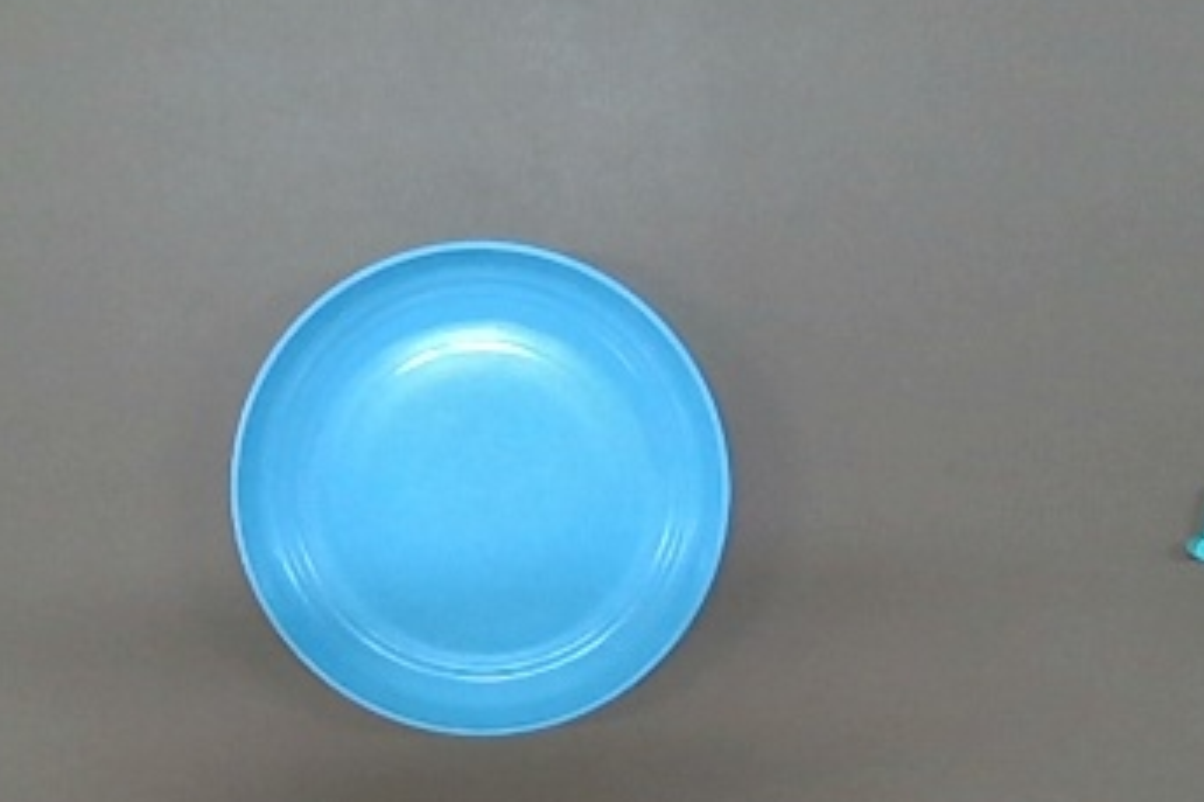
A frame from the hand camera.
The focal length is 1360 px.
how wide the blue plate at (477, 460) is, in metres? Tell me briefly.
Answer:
The breadth of the blue plate at (477, 460) is about 0.197m.
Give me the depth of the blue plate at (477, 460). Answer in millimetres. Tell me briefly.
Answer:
The blue plate at (477, 460) has a depth from the camera of 552mm.
